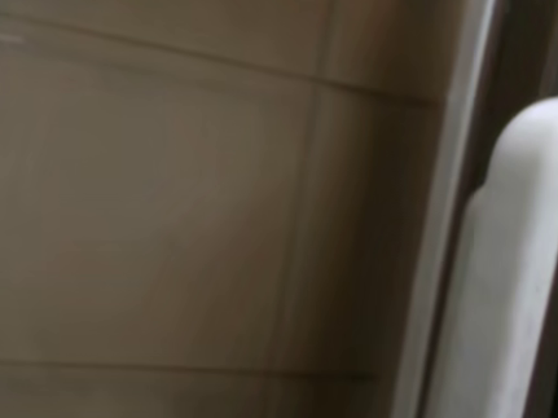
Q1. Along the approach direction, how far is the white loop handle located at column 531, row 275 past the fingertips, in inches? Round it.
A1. about 3 in

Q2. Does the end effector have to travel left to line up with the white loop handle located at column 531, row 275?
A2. no

